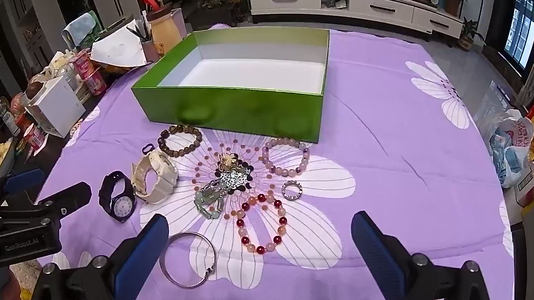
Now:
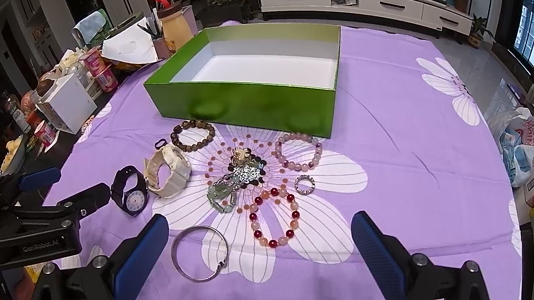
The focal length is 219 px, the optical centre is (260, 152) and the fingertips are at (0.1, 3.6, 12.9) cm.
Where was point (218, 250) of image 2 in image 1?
[206, 256]
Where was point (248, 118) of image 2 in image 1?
[235, 123]
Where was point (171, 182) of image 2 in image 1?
[158, 187]
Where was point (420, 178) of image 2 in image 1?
[410, 181]
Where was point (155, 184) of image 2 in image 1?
[143, 189]
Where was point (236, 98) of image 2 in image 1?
[223, 103]
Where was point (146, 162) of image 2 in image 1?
[133, 168]
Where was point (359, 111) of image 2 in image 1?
[348, 115]
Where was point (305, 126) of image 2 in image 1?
[292, 130]
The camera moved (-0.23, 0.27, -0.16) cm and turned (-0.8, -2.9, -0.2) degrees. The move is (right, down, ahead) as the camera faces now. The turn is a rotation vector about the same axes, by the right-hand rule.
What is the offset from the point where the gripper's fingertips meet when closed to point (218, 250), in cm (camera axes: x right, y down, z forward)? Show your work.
In image 1: (206, 256)
Lens distortion: too large to triangulate
Depth by eye: about 20.1 cm
Right of the camera: about -4.2 cm
Down from the camera: about 9.9 cm
From the fingertips = (right, down, depth) - fingertips = (-4.2, 9.9, 20.1) - (0.1, 3.6, 12.9) = (-4.3, 6.3, 7.2) cm
Would closing now pinch that exact spot? no
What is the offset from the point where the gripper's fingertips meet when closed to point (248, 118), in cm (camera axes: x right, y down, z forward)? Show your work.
In image 1: (235, 123)
Lens distortion: small
With the camera's turn undone = (235, 123) rotated by (0.8, 2.9, 0.2) degrees = (246, 120)
Disparity in x = 246 - 248 = -2 px, too small to triangulate
Depth by eye: about 28.4 cm
Right of the camera: about -1.7 cm
Down from the camera: about -4.3 cm
From the fingertips = (right, down, depth) - fingertips = (-1.7, -4.3, 28.4) - (0.1, 3.6, 12.9) = (-1.8, -7.9, 15.5) cm
Would closing now pinch that exact spot? no
